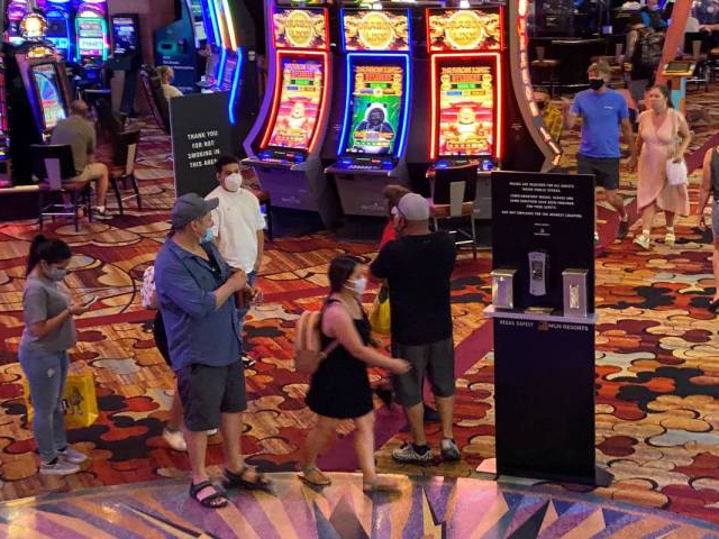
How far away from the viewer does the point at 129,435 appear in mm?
6683

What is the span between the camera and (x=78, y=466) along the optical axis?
627 centimetres

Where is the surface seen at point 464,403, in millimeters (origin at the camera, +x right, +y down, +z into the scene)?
(576, 736, 6940)

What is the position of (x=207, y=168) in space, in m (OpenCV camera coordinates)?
(-0.93, -0.62, 7.75)

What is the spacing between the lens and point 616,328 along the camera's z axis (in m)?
8.11

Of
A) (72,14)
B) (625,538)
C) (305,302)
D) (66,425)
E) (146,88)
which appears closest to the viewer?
(625,538)

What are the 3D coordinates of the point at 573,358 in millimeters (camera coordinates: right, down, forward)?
(979, 408, 5786)

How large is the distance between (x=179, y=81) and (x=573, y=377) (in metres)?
14.7

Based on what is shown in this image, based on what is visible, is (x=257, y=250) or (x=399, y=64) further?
(x=399, y=64)

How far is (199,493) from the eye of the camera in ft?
18.9

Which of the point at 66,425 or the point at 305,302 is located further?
the point at 305,302

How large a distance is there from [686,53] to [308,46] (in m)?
11.1

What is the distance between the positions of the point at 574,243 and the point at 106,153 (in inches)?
399

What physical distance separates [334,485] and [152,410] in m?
1.56

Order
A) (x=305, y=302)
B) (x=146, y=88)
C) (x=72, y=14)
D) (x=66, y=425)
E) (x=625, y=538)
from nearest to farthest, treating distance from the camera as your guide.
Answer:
1. (x=625, y=538)
2. (x=66, y=425)
3. (x=305, y=302)
4. (x=146, y=88)
5. (x=72, y=14)

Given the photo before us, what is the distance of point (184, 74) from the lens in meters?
19.5

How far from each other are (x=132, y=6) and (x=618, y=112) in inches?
473

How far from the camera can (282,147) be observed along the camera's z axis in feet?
36.0

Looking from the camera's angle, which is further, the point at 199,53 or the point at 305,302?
the point at 199,53

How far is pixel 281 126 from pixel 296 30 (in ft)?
2.82

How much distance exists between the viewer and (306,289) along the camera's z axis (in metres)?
9.38

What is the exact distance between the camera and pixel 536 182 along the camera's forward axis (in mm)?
5740

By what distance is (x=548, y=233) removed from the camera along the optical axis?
18.9 ft
